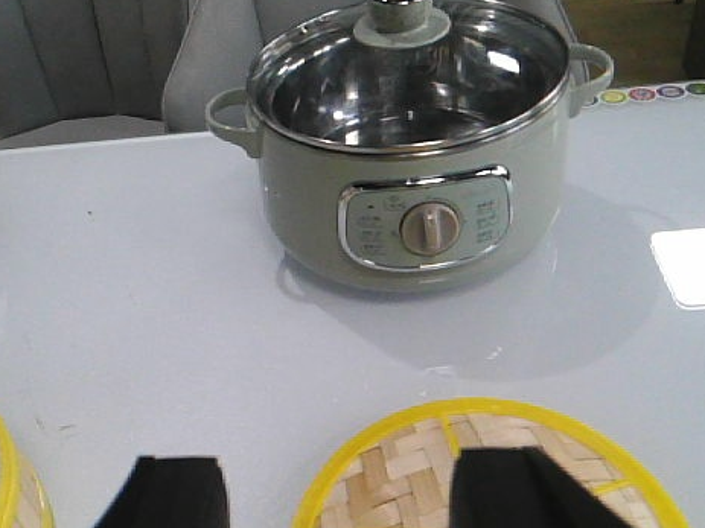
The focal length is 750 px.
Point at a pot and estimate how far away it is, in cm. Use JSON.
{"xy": [364, 169], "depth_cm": 49.2}
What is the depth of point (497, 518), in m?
0.092
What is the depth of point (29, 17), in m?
1.388
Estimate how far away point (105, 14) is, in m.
1.367
